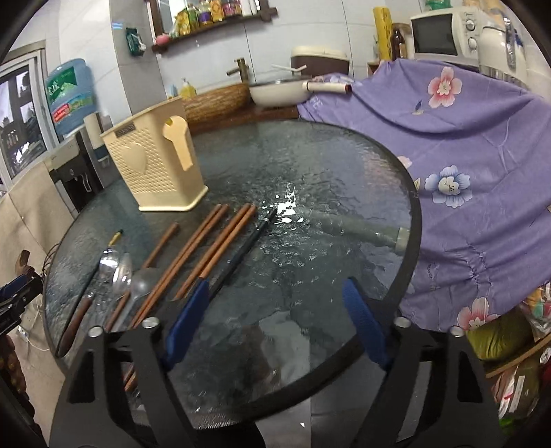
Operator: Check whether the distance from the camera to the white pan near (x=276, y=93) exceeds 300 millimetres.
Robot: yes
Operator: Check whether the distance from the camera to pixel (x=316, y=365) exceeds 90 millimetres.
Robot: yes
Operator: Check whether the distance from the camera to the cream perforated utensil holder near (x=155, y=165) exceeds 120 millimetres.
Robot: yes
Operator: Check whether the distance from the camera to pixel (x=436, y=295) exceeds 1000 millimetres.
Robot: no
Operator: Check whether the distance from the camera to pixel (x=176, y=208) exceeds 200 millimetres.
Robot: yes
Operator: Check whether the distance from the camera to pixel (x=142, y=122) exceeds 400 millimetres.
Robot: no
